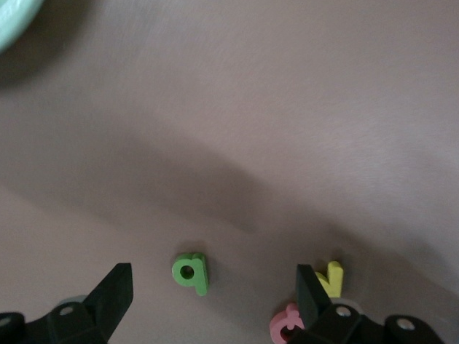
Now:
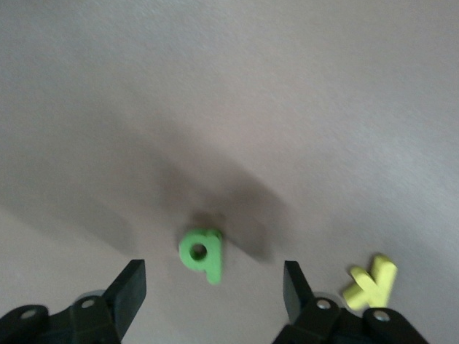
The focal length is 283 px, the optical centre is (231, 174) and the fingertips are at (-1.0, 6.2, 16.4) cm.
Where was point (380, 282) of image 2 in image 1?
[332, 282]
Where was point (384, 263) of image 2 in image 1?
[333, 267]
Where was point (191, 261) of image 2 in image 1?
[182, 279]
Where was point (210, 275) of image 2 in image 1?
[198, 289]
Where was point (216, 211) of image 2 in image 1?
[199, 239]
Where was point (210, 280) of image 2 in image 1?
[199, 293]
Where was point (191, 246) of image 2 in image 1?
[181, 267]
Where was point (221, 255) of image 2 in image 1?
[205, 273]
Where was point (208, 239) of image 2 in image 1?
[193, 261]
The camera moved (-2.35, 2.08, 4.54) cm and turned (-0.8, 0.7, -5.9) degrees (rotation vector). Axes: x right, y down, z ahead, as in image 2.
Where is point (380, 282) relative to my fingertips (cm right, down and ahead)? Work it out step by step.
Same point in image 1: (332, 282)
Lens distortion: small
Corrected for the turn = (332, 282) rotated by (0.8, -0.7, 5.9) degrees = (316, 287)
Shift in x = 316 - 380 = -64 px
Pixels from centre = 316 - 231 = 85 px
Depth = (focal length * move right - pixels from centre * move ahead) / shift = (283 * (-2.35) - 85 * 4.54) / (-64) = (-665.05 - 385.9) / (-64) = -1050.95 / (-64) = 16.4 cm
Right of the camera: about 8.7 cm
Down from the camera: about 6.4 cm
Offset = (right, down, depth) - fingertips = (8.7, 6.4, 16.4) - (-1.0, 6.2, 16.4) = (9.7, 0.2, 0.0) cm
Would the fingertips close on that exact spot? no
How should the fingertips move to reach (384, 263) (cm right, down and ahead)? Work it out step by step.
Same point in image 1: (333, 267)
Lens distortion: small
Corrected for the turn = (333, 267) rotated by (0.8, -0.7, 5.9) degrees = (319, 272)
Shift in x = 319 - 384 = -65 px
Pixels from centre = 319 - 231 = 88 px
Depth = (focal length * move right - pixels from centre * move ahead) / shift = (283 * (-2.35) - 88 * 4.54) / (-65) = (-665.05 - 399.52) / (-65) = -1064.57 / (-65) = 16.4 cm
Right of the camera = (x - centre x) * depth / focal length = (384 - 231) * 16.4 / 283 = 8.9 cm
Down from the camera = (y - centre y) * depth / focal length = (263 - 174) * 16.4 / 283 = 5.2 cm
Offset = (right, down, depth) - fingertips = (8.9, 5.2, 16.4) - (-1.0, 6.2, 16.4) = (9.9, -1.0, 0.0) cm
Would the fingertips close on that exact spot? no
